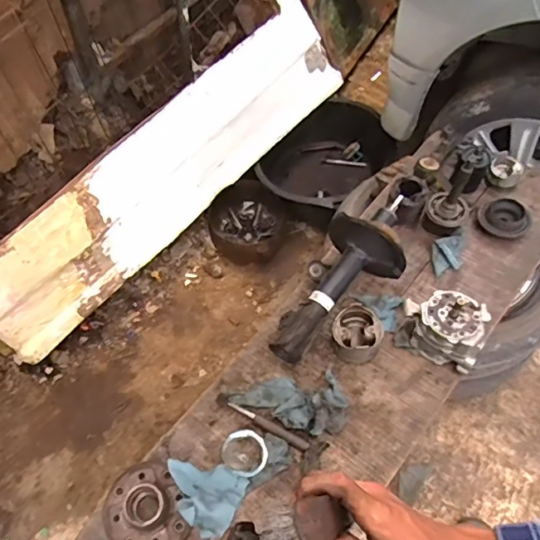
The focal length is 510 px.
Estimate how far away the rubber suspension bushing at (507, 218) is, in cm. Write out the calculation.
Edges: (475, 218), (531, 218)
Actual size ≈ 11.3 cm
Size in pixels = 531 − 475 = 56 px
Depth = focal length × actual size / size in pixels = 510 × 11.3 / 56 = 102.9 cm
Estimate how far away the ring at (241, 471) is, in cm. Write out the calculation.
Edges: (244, 429), (244, 478)
Actual size ≈ 8.2 cm
Size in pixels = 478 − 429 = 49 px
Depth = focal length × actual size / size in pixels = 510 × 8.2 / 49 = 85.3 cm
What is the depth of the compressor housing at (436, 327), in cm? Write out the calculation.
Edges: (403, 307), (485, 339)
Actual size ≈ 15.6 cm
Size in pixels = √((485 − 403)² + (339 − 307)²) = 88 px
Depth = focal length × actual size / size in pixels = 510 × 15.6 / 88 = 90.4 cm
